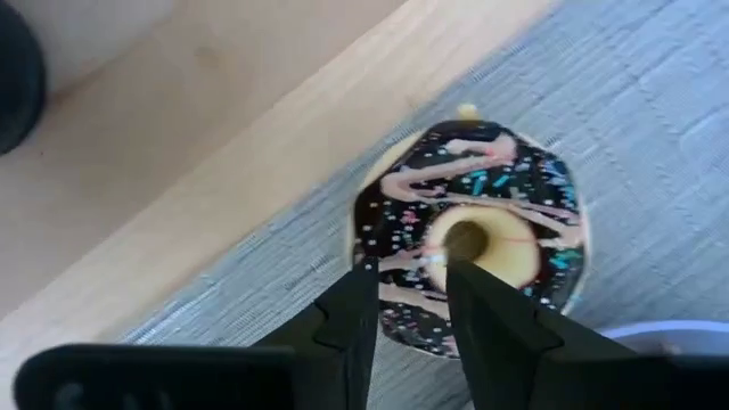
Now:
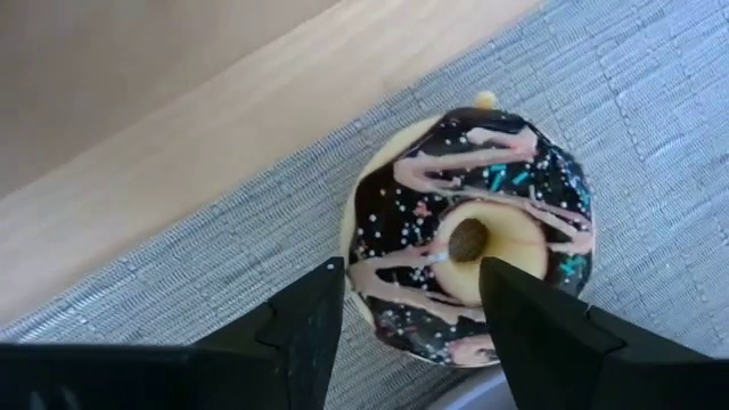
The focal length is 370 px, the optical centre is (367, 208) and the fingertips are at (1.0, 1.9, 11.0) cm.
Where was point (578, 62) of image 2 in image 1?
[592, 54]
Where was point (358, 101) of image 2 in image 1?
[387, 120]
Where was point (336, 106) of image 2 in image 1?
[368, 126]
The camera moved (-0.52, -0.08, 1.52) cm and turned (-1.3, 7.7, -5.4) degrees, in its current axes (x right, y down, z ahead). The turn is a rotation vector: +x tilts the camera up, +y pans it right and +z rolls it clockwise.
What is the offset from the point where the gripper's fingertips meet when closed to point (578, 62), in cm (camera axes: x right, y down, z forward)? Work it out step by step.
In image 1: (592, 54)
Lens distortion: small
Without the rotation = (592, 54) rotated by (1.3, -7.7, 5.4) degrees = (543, 74)
Disparity in x = 543 - 578 = -35 px
Pixels from centre = 543 - 367 = 176 px
Depth = (focal length × move right - pixels from centre × move ahead) / disparity = (370 × (-0.52) - 176 × 1.52) / (-35) = (-192.4 - 267.52) / (-35) = -459.92 / (-35) = 13.1 cm
Right of the camera = (x - centre x) × depth / focal length = (578 - 367) × 13.1 / 370 = 7.5 cm
Down from the camera = (y - centre y) × depth / focal length = (62 - 208) × 13.1 / 370 = -5.2 cm
Offset = (right, down, depth) - fingertips = (7.5, -5.2, 13.1) - (1.0, 1.9, 11.0) = (6.5, -7.1, 2.1) cm
Would closing now pinch that exact spot? no
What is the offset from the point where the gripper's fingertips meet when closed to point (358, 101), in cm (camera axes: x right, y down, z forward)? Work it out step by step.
In image 1: (387, 120)
Lens distortion: small
Without the rotation = (387, 120) rotated by (1.3, -7.7, 5.4) degrees = (346, 111)
Disparity in x = 346 - 358 = -12 px
Pixels from centre = 346 - 367 = -21 px
Depth = (focal length × move right - pixels from centre × move ahead) / disparity = (370 × (-0.52) - (-21) × 1.52) / (-12) = (-192.4 - (-31.92)) / (-12) = -160.48 / (-12) = 13.4 cm
Right of the camera = (x - centre x) × depth / focal length = (358 - 367) × 13.4 / 370 = -0.3 cm
Down from the camera = (y - centre y) × depth / focal length = (101 - 208) × 13.4 / 370 = -3.9 cm
Offset = (right, down, depth) - fingertips = (-0.3, -3.9, 13.4) - (1.0, 1.9, 11.0) = (-1.3, -5.8, 2.4) cm
Would closing now pinch that exact spot? no
